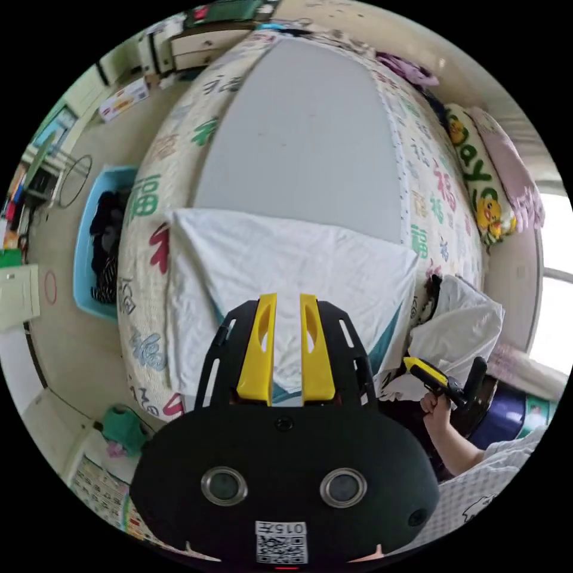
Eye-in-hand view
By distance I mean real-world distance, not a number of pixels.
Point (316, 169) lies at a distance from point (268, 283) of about 8.9 inches.
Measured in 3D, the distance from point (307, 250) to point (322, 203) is 3.7 inches.
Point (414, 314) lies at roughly 15.6 inches from the camera.
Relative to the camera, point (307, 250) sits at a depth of 10.3 inches.
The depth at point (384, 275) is 12.5 inches.
